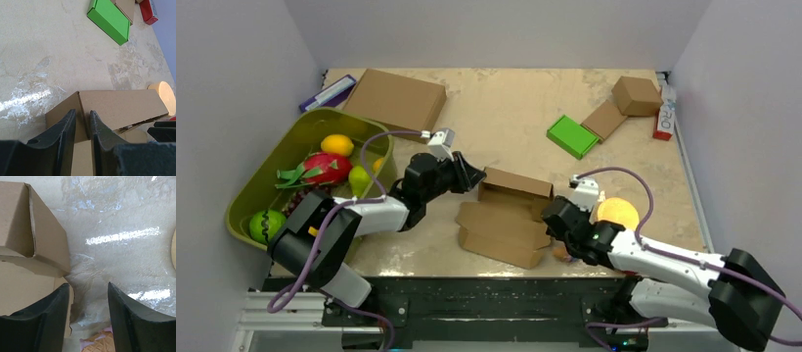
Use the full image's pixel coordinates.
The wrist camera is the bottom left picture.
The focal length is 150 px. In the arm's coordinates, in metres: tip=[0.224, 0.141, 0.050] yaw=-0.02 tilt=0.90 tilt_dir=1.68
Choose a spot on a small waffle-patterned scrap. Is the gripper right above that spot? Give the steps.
Small waffle-patterned scrap: pixel (97, 347)
Where the gripper would land: (93, 282)
Error right in the image ~ 0.009 m
Error up in the image ~ -0.067 m
Image right, in the arm's axes = (cos(yaw), sin(yaw)) = (cos(-0.02), sin(-0.02)) = (1.000, -0.020)
Image up, in the arm's axes = (-sin(yaw), cos(yaw)) = (0.020, 1.000)
Move = error right * image right + error up * image up = 0.009 * (1.000, -0.020) + (-0.067) * (0.020, 1.000) = (0.008, -0.067) m
Goal = tip + move = (0.224, 0.141) + (0.008, -0.067) = (0.232, 0.074) m
Distance to move = sqrt(0.008**2 + (-0.067)**2) = 0.067 m
Lined up (within 0.02 m)? 0.067 >= 0.02, so no
